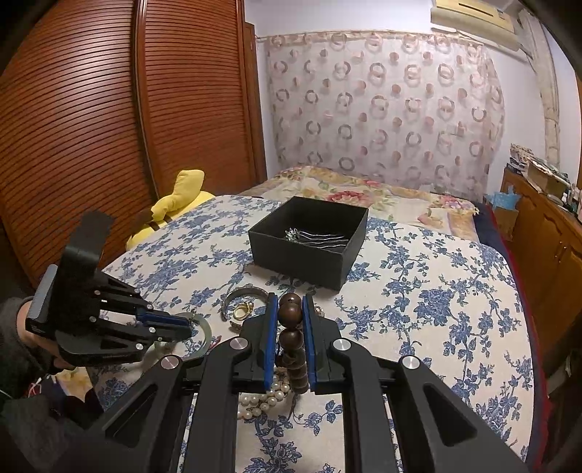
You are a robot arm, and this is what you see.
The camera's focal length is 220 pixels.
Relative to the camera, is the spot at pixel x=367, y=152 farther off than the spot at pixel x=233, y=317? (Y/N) Y
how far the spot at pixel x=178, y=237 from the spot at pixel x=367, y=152 Approximately 77.3 inches
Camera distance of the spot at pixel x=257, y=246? Approximately 11.5 inches
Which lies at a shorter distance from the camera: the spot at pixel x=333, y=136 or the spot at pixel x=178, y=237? The spot at pixel x=178, y=237
